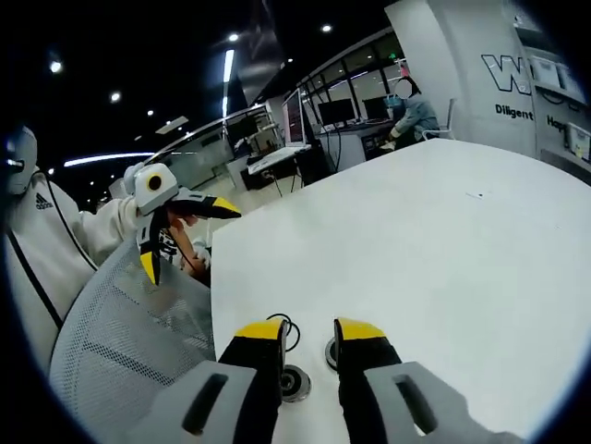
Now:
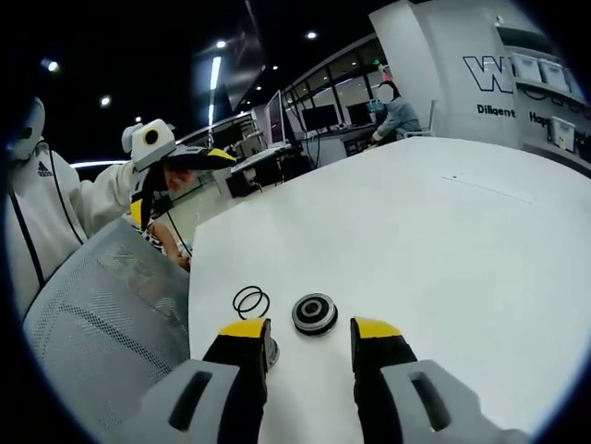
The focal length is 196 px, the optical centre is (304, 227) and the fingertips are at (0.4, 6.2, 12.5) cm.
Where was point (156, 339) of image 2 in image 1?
[181, 363]
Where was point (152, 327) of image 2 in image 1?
[177, 354]
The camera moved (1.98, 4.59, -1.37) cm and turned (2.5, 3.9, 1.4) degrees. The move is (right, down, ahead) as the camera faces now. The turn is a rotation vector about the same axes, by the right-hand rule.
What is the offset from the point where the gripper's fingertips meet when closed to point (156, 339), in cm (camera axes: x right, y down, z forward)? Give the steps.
Same point in image 1: (181, 363)
Lens distortion: too large to triangulate
Depth: about 16.8 cm
Right of the camera: about -19.2 cm
Down from the camera: about 14.6 cm
Offset = (right, down, depth) - fingertips = (-19.2, 14.6, 16.8) - (0.4, 6.2, 12.5) = (-19.6, 8.4, 4.3) cm
Would closing now pinch that exact spot? no
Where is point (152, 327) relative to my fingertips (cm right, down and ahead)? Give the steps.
Same point in image 1: (177, 354)
Lens distortion: too large to triangulate
Depth: about 17.7 cm
Right of the camera: about -20.3 cm
Down from the camera: about 13.5 cm
Offset = (right, down, depth) - fingertips = (-20.3, 13.5, 17.7) - (0.4, 6.2, 12.5) = (-20.7, 7.3, 5.2) cm
Would closing now pinch that exact spot? no
